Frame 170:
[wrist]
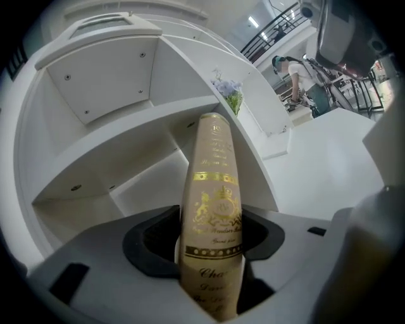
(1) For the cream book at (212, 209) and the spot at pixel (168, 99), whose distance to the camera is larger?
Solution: The spot at pixel (168, 99)
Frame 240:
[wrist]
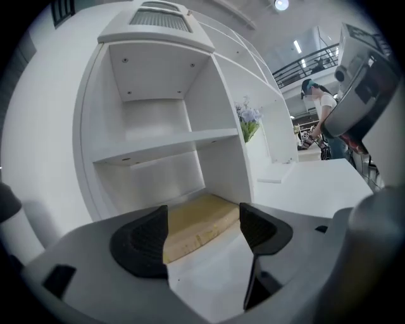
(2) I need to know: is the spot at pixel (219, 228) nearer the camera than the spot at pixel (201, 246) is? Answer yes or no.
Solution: No
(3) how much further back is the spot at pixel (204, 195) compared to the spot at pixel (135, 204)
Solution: About 9.8 centimetres
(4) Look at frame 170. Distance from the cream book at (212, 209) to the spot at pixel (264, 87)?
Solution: About 84.1 centimetres
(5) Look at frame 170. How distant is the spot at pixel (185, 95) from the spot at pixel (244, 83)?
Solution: About 72.6 centimetres
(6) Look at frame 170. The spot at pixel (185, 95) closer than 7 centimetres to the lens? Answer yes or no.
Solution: No
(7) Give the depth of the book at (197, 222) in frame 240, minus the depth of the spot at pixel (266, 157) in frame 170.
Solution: -19.9 centimetres
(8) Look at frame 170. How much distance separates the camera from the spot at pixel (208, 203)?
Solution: About 6.2 centimetres
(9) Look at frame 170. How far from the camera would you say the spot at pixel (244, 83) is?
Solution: About 59.1 centimetres
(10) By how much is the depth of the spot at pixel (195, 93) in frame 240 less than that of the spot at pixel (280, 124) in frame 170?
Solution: 28.1 centimetres
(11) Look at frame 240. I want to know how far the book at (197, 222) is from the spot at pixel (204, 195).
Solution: About 15.9 centimetres
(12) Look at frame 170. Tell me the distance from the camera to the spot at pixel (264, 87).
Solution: About 51.9 centimetres
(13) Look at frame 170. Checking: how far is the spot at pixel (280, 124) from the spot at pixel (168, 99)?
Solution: About 77.1 centimetres
